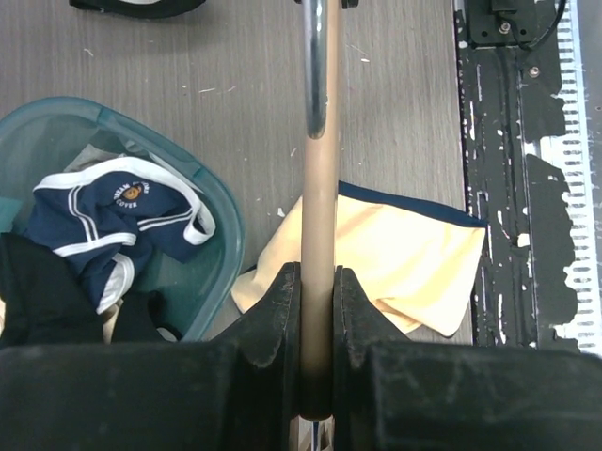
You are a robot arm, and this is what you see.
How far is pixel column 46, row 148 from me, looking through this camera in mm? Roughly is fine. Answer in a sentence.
From where the picture was taken, pixel column 46, row 148 is about 403 millimeters away.
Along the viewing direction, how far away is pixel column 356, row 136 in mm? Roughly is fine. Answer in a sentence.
The distance from the camera to pixel column 356, row 136 is 426 millimeters.
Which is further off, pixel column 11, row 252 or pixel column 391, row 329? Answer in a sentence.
Comparing how far pixel column 11, row 252 and pixel column 391, row 329 are from the camera, the farther is pixel column 11, row 252.
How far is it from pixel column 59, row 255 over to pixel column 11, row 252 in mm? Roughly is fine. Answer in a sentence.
Taking depth into account, pixel column 59, row 255 and pixel column 11, row 252 are 37 millimeters apart.
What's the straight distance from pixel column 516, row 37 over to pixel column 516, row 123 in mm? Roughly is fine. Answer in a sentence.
Taking depth into account, pixel column 516, row 37 and pixel column 516, row 123 are 90 millimeters apart.
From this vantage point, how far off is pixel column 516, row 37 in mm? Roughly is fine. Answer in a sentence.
The camera is separated from pixel column 516, row 37 by 410 millimeters.
